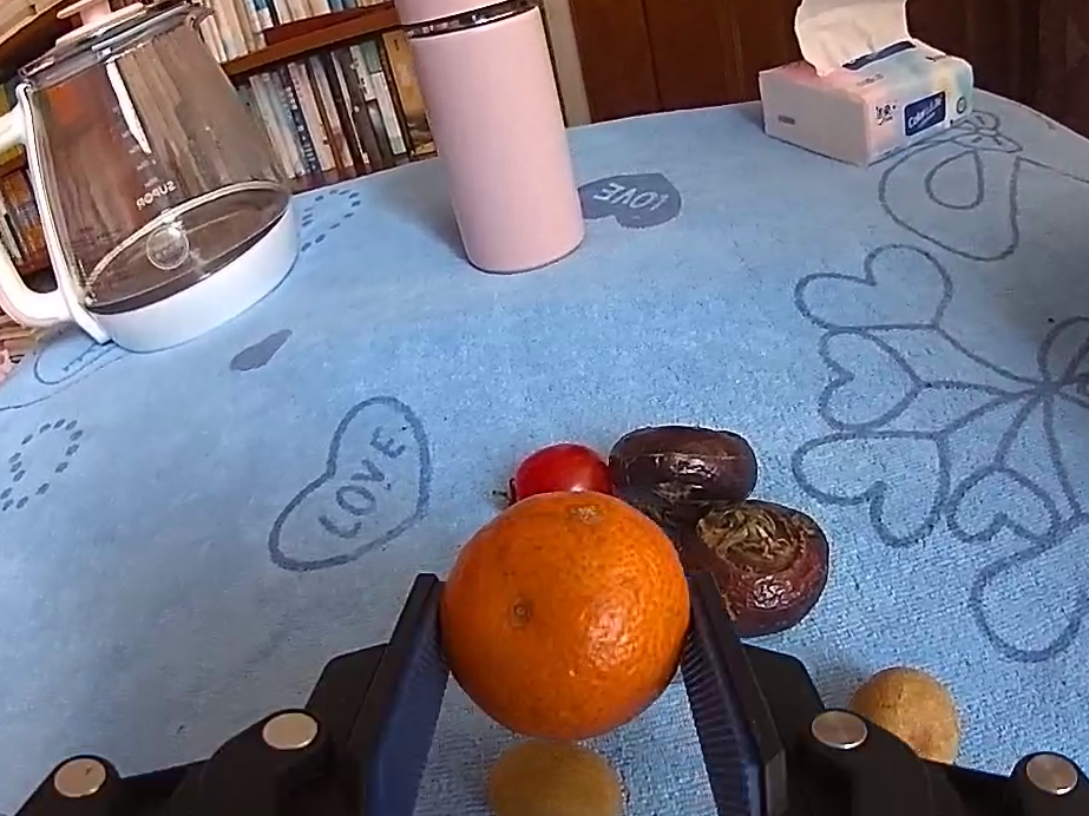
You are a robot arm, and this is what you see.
Making a two-panel strip of the tissue pack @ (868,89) and the orange @ (568,599) arranged as they are in the photo, which panel goes on the right, the tissue pack or the orange @ (568,599)?
[A] the tissue pack [B] the orange
Answer: A
Using the usual image convention with the origin at the top-left corner, which has a greater row index: the tissue pack or the orange @ (568,599)?
[A] the orange [B] the tissue pack
Answer: A
With the photo rotated by one half turn, is the tissue pack to the right or left of the small red tomato @ (568,466)?
[A] left [B] right
Answer: A
If the two were slid sideways, each keeping its distance from the camera, until they overlapped in the picture, which of the tissue pack or the orange @ (568,599) would be on top?
[A] the orange [B] the tissue pack
Answer: A
